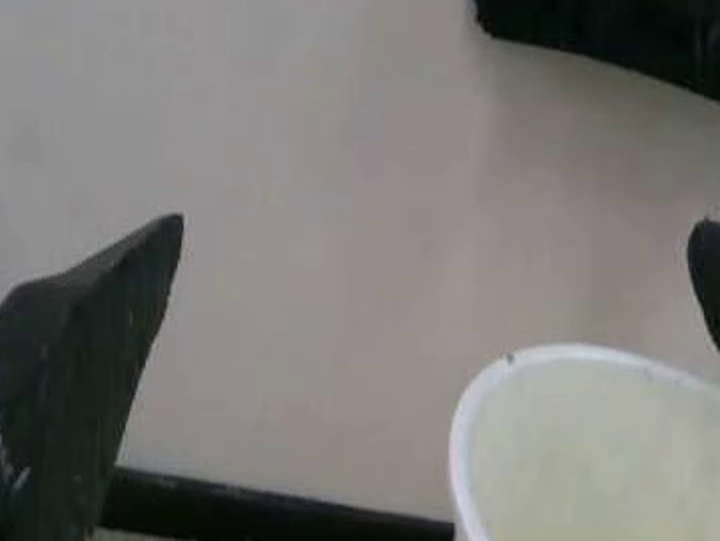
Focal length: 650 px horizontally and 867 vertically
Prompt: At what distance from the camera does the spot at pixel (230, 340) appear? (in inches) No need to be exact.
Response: 23

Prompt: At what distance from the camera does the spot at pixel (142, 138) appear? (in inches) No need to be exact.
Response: 21

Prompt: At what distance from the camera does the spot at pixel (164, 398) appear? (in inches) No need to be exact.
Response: 24

